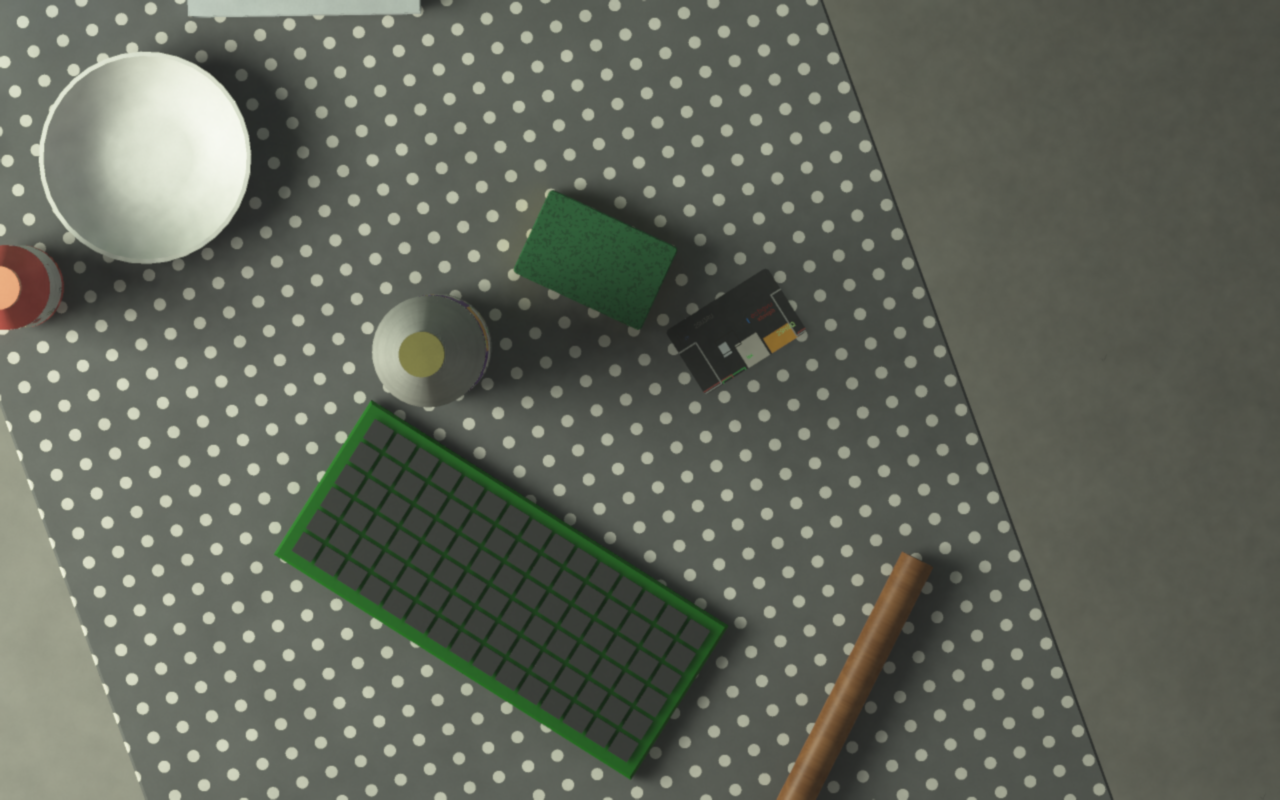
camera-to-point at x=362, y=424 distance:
386 centimeters.
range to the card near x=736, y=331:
387 centimeters.
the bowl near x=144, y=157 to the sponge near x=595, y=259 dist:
33 centimeters.
